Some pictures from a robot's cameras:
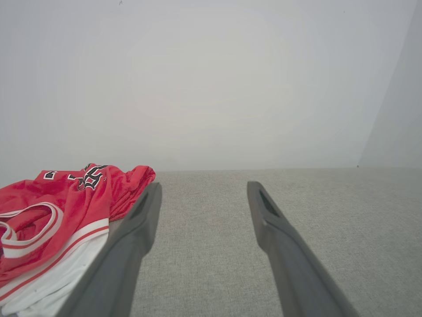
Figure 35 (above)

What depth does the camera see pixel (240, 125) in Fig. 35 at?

Around 25 inches.

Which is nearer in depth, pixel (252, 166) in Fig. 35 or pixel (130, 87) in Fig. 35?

I'd say pixel (130, 87) in Fig. 35.

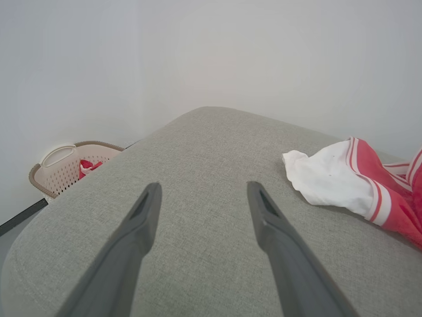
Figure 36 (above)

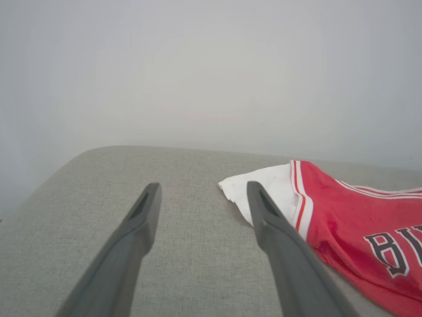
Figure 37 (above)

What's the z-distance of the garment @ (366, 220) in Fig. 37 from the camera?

Around 10 inches.

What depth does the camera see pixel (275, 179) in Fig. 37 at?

It's 13 inches away.

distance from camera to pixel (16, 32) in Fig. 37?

It's 20 inches away.

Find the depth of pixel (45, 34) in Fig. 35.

Around 19 inches.

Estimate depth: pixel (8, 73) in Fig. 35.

The camera is 19 inches from pixel (8, 73) in Fig. 35.

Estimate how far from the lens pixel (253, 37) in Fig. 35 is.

Close to 22 inches.

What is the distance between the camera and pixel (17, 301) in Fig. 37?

Roughly 8 inches.

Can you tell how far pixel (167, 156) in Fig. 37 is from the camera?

It's about 17 inches away.

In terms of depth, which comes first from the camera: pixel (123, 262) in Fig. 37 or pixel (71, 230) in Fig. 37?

The nearer one is pixel (123, 262) in Fig. 37.

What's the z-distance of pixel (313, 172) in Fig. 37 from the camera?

That's 13 inches.

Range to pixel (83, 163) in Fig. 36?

I'd estimate 27 inches.

